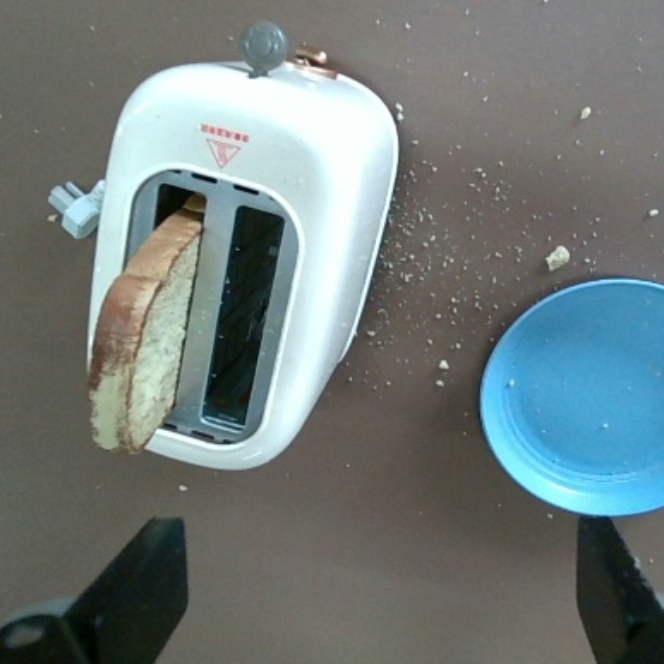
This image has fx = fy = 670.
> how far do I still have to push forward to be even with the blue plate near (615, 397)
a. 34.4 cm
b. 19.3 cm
a
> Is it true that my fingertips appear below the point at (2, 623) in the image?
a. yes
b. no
b
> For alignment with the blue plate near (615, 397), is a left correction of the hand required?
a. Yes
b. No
b
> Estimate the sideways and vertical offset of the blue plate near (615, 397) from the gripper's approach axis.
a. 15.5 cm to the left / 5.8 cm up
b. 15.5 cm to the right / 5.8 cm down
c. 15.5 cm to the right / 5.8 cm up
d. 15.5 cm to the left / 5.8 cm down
b
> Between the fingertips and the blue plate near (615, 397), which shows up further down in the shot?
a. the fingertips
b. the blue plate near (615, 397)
a
